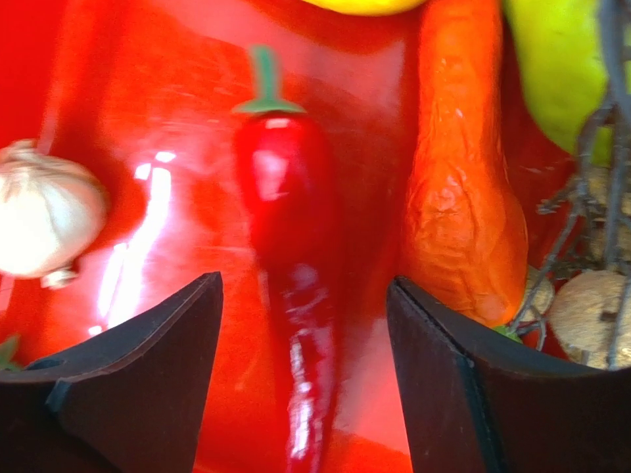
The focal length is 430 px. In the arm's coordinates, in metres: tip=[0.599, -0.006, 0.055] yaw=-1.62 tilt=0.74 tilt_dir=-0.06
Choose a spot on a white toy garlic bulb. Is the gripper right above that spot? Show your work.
White toy garlic bulb: at (26, 219)
Where the gripper would land: (300, 283)
Error right in the image ≈ -0.087 m
Error up in the image ≈ 0.025 m
Image right, in the arm's axes = (cos(yaw), sin(yaw)) = (cos(-1.62), sin(-1.62)) = (-0.049, -0.999)
Image up, in the arm's axes = (-sin(yaw), cos(yaw)) = (0.999, -0.049)
Move = error right × image right + error up × image up = -0.087 × (-0.049, -0.999) + 0.025 × (0.999, -0.049) = (0.029, 0.086) m
Target = tip + move = (0.599, -0.006) + (0.029, 0.086) = (0.628, 0.080) m
Distance to move = √(0.029² + 0.086²) = 0.091 m
Lined up (within 0.02 m)? 0.091 ≥ 0.02, so no
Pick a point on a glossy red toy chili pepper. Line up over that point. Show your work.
Glossy red toy chili pepper: at (288, 198)
Where the gripper would land: (300, 283)
Error right in the image ≈ -0.003 m
Error up in the image ≈ 0.030 m
Image right, in the arm's axes = (cos(yaw), sin(yaw)) = (cos(-1.62), sin(-1.62)) = (-0.049, -0.999)
Image up, in the arm's axes = (-sin(yaw), cos(yaw)) = (0.999, -0.049)
Move = error right × image right + error up × image up = -0.003 × (-0.049, -0.999) + 0.030 × (0.999, -0.049) = (0.030, 0.002) m
Target = tip + move = (0.599, -0.006) + (0.030, 0.002) = (0.629, -0.004) m
Distance to move = √(0.030² + 0.002²) = 0.030 m
Lined up before moving (within 0.02 m)? 0.030 ≥ 0.02, so no
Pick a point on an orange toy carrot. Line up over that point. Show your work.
Orange toy carrot: at (460, 198)
Where the gripper would land: (300, 283)
Error right in the image ≈ 0.051 m
Error up in the image ≈ 0.031 m
Image right, in the arm's axes = (cos(yaw), sin(yaw)) = (cos(-1.62), sin(-1.62)) = (-0.049, -0.999)
Image up, in the arm's axes = (-sin(yaw), cos(yaw)) = (0.999, -0.049)
Move = error right × image right + error up × image up = 0.051 × (-0.049, -0.999) + 0.031 × (0.999, -0.049) = (0.028, -0.052) m
Target = tip + move = (0.599, -0.006) + (0.028, -0.052) = (0.627, -0.058) m
Distance to move = √(0.028² + (-0.052)²) = 0.059 m
Lined up before moving (within 0.02 m)? 0.059 ≥ 0.02, so no
